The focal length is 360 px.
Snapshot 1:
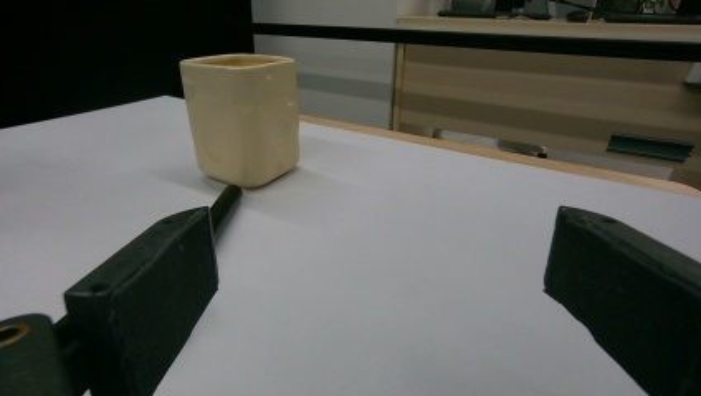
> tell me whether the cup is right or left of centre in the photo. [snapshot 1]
left
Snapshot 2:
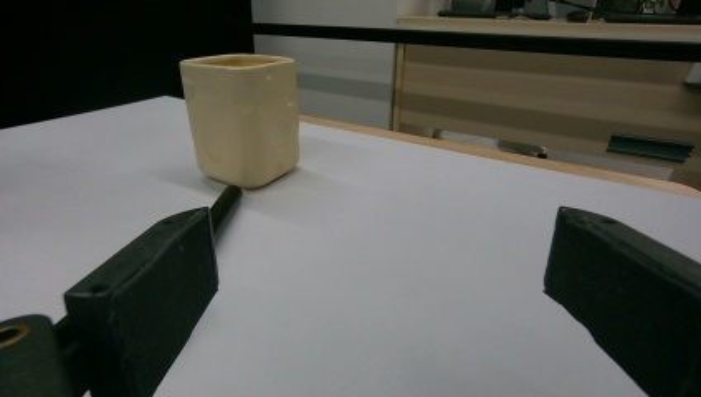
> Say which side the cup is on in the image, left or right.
left
